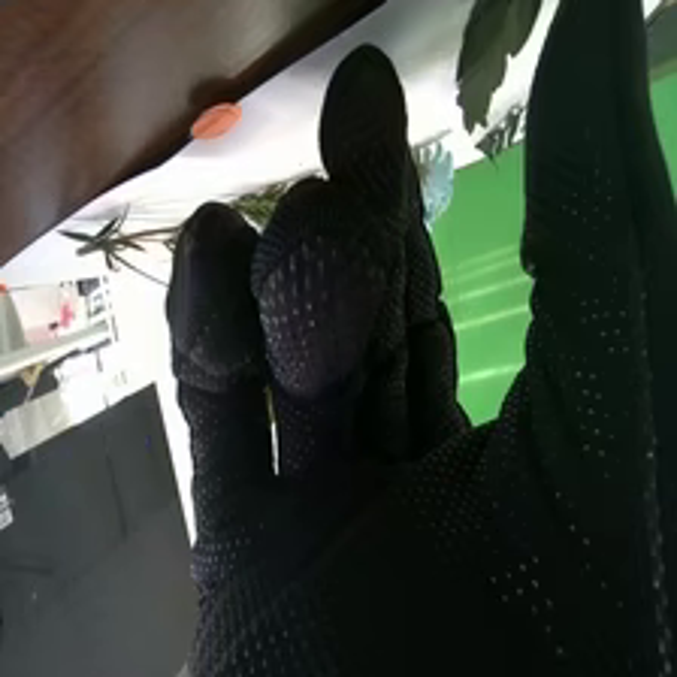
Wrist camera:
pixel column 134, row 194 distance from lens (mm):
138
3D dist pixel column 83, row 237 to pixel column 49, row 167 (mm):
60
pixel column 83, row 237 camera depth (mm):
154
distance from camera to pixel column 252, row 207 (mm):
200
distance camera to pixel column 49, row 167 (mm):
102
